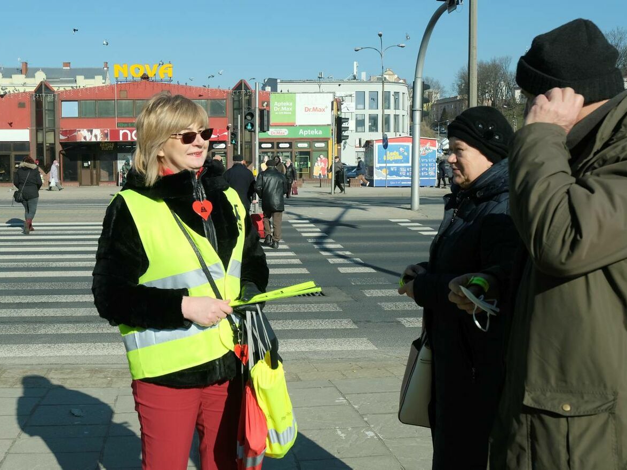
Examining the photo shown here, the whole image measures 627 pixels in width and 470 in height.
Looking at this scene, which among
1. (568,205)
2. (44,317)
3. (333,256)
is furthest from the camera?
(333,256)

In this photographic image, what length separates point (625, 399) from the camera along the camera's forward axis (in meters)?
1.77

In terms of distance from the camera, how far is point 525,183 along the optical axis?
184 cm

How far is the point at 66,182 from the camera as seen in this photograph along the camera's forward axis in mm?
50907

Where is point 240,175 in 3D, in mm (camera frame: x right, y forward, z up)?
(-1373, 14800, 1123)

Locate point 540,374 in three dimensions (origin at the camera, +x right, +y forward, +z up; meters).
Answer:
(0.54, 1.86, -0.33)

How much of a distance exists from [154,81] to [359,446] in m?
52.0

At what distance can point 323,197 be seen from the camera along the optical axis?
33.7 meters

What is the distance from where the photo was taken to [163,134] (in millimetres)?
2850

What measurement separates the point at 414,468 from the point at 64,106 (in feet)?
169

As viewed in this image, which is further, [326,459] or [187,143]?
[326,459]

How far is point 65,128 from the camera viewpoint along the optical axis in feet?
169

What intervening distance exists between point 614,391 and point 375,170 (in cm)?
4034

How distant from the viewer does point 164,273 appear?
2.74 meters

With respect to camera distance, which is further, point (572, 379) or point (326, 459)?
point (326, 459)

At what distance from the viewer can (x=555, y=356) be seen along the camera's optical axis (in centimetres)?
183

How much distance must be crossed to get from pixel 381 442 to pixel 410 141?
3784 centimetres

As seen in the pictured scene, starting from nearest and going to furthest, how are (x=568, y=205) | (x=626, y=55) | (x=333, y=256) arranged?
(x=568, y=205)
(x=333, y=256)
(x=626, y=55)

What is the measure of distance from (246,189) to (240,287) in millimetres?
11996

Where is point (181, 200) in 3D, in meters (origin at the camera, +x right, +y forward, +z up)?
(-0.47, 2.79, 0.12)

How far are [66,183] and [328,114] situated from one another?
18.4 meters

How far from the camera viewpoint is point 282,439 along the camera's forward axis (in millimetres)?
2739
